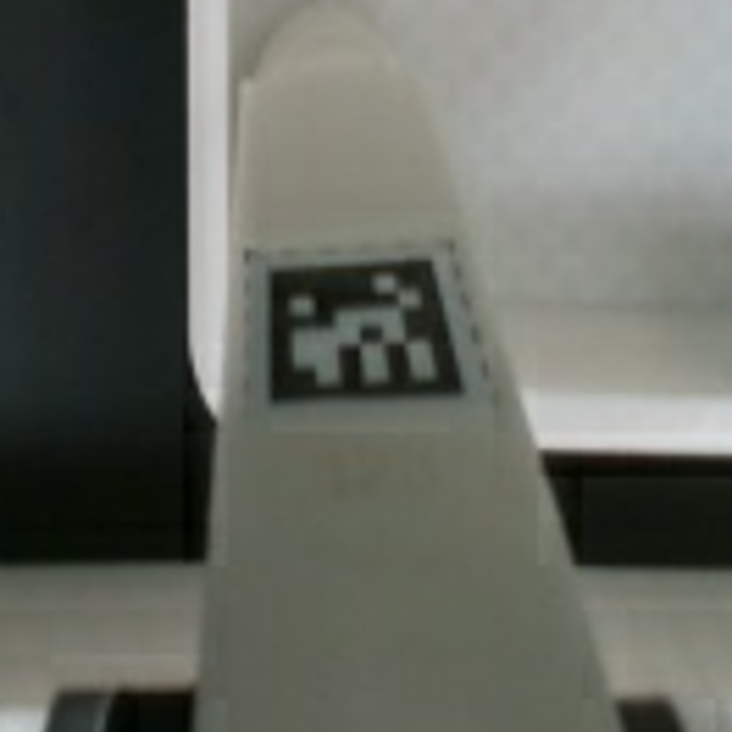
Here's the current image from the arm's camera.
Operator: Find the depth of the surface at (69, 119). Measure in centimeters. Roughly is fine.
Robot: 17cm from the camera.
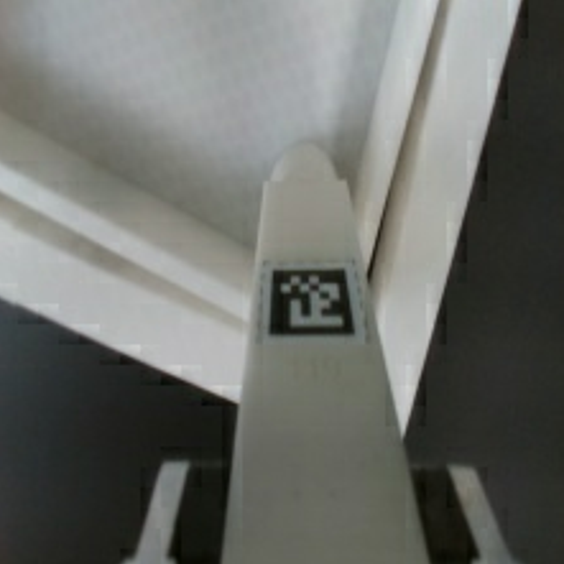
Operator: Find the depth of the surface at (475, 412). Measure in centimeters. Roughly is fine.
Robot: 20cm from the camera.
